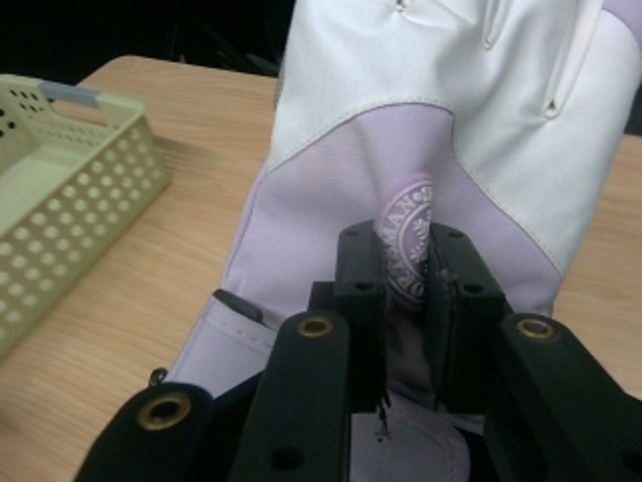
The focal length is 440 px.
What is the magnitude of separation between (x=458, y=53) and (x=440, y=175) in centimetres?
3.1

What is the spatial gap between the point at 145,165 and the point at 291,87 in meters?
0.332

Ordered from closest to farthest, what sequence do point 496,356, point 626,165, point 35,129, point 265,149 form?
point 496,356, point 626,165, point 265,149, point 35,129

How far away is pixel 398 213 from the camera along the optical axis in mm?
97

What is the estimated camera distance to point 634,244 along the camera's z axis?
322 mm

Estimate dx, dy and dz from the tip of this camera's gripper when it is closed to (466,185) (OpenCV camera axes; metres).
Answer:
(0.022, -0.022, 0.007)

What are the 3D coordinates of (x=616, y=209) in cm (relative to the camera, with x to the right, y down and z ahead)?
(24.9, -2.6, 34.6)

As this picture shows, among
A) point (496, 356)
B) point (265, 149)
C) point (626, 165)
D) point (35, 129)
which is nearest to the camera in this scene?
point (496, 356)

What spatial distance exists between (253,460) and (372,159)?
0.073m

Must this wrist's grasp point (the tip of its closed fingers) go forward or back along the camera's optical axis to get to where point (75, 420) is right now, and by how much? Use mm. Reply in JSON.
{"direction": "forward", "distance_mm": 195}

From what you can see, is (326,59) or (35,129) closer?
(326,59)

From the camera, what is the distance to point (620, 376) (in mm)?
263

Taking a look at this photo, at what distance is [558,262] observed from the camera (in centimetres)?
12.8

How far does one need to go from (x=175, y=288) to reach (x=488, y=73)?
0.310 metres

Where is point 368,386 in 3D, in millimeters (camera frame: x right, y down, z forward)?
(9, 27, 79)

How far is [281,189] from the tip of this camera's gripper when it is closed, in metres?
0.035

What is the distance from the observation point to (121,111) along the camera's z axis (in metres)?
0.409

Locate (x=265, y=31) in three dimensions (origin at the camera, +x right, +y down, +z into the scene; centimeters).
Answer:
(-16.9, -65.6, 137.5)

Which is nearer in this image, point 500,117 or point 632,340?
point 500,117

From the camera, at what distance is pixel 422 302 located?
0.096 meters

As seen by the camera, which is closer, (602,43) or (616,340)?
(602,43)

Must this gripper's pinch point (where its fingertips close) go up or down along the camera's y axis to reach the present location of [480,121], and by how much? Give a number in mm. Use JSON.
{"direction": "up", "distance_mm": 39}

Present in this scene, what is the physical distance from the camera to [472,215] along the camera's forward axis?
4.78 inches

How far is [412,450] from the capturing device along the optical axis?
90mm

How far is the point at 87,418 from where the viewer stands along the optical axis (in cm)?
30.7

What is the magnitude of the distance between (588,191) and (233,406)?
122 millimetres

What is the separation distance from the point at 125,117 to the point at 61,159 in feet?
0.450
